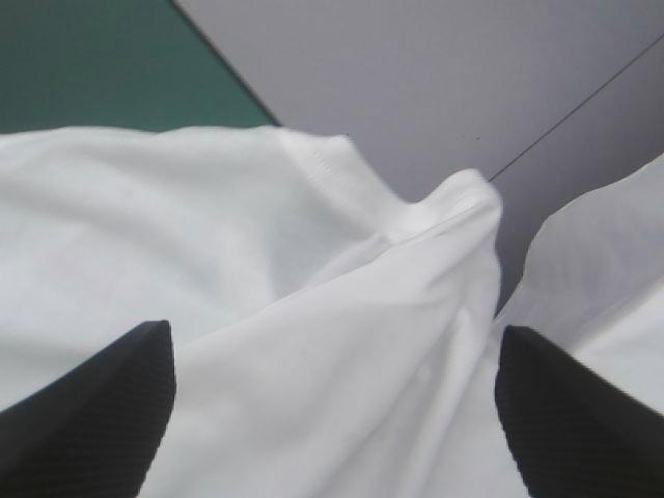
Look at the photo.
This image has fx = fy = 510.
Distance, please: fingertips to the T-shirt at (310, 310).
Looks like 130 millimetres.
